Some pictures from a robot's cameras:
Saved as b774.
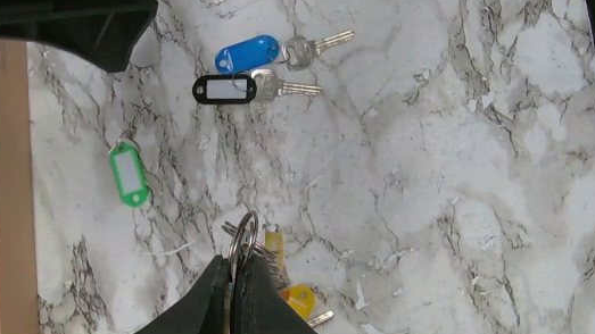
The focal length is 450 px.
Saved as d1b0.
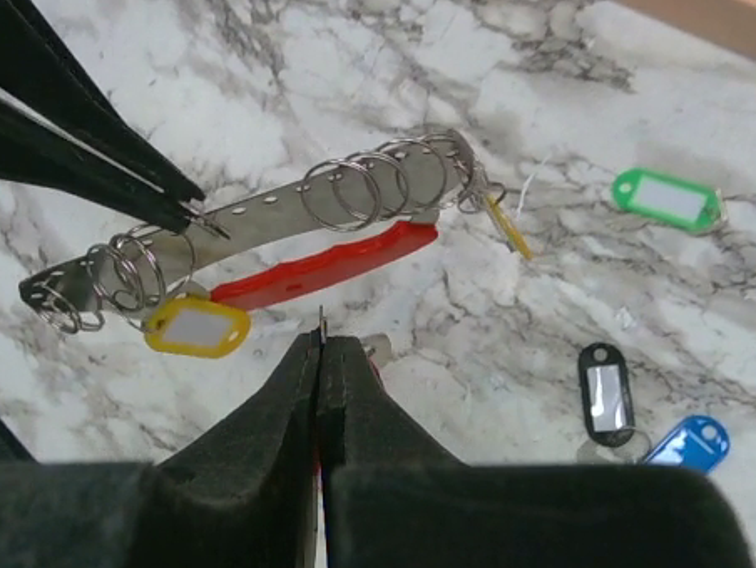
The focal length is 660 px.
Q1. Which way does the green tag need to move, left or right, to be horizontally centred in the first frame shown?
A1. Right

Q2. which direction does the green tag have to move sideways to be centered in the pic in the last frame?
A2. Left

